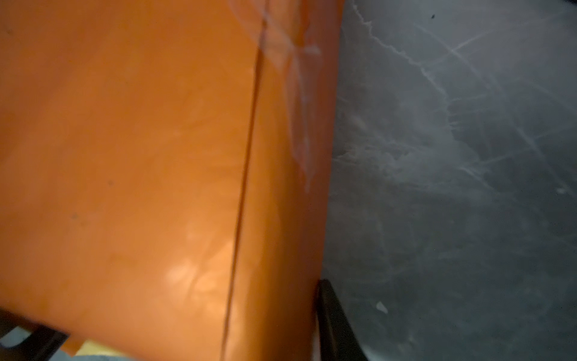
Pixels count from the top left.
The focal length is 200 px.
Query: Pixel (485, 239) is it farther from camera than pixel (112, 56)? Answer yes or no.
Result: Yes
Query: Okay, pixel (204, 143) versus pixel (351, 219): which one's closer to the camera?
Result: Pixel (204, 143) is nearer the lens.
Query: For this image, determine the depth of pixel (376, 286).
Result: Maybe 0.104 metres.
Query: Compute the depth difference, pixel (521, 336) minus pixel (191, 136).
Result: 0.035 metres, approximately.
